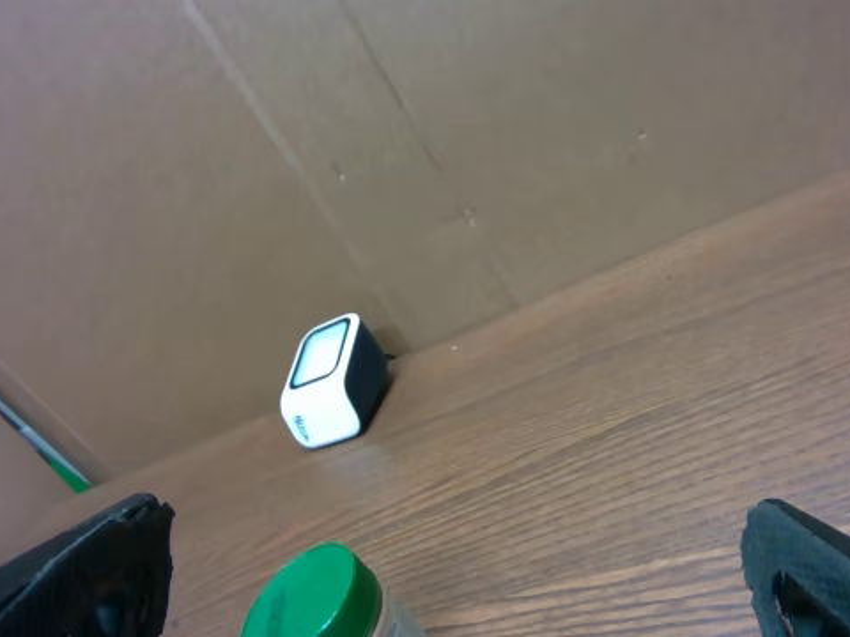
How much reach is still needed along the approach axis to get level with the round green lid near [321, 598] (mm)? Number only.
118
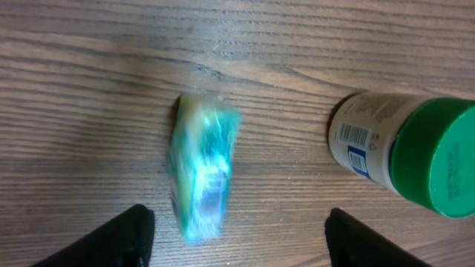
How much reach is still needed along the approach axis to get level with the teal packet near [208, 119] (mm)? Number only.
45
